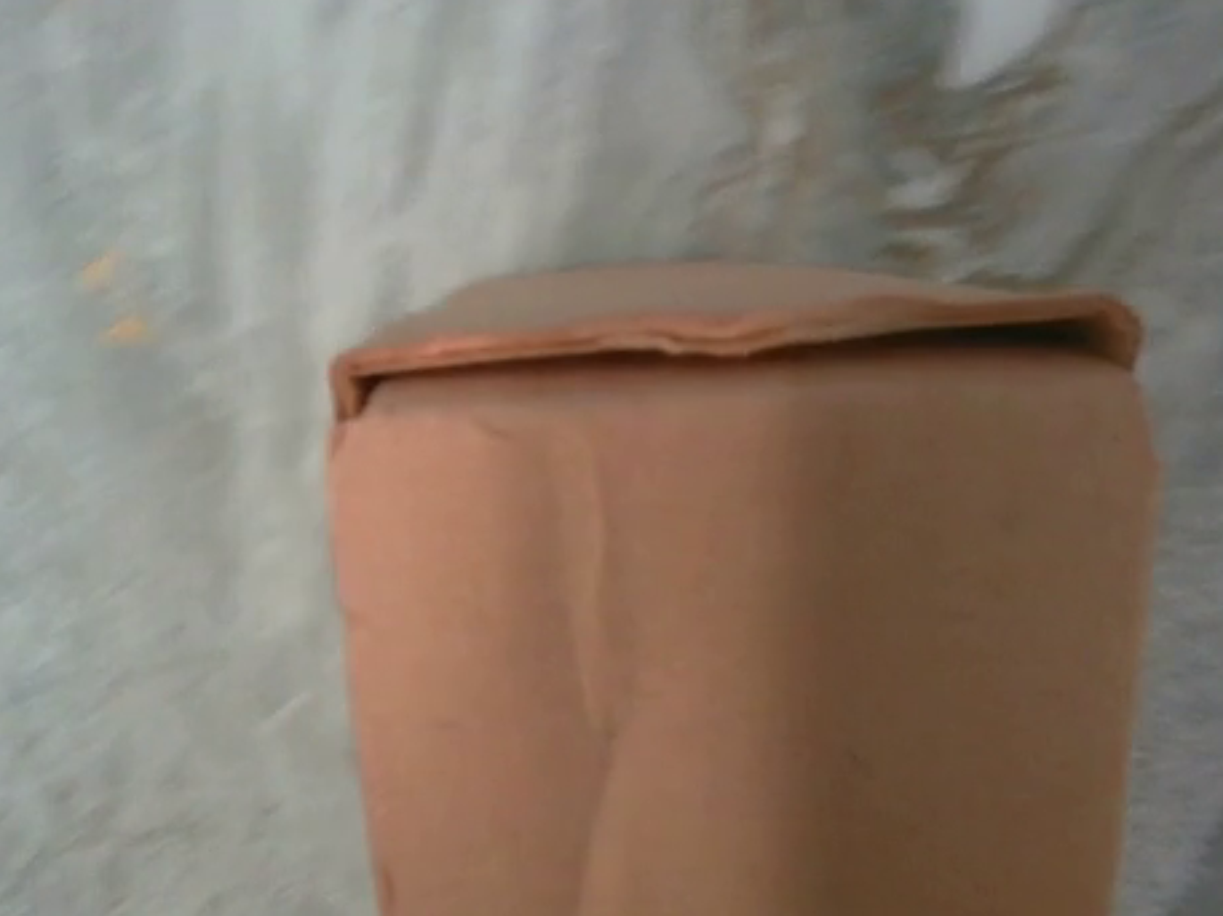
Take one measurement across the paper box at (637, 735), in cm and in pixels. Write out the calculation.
True span ≈ 4.3 cm
Endpoints: (359, 735), (1127, 735)
Span in pixels = 1127 - 359 = 768 px
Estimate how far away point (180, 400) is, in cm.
13.6
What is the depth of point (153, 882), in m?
0.153
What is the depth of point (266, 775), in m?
0.153
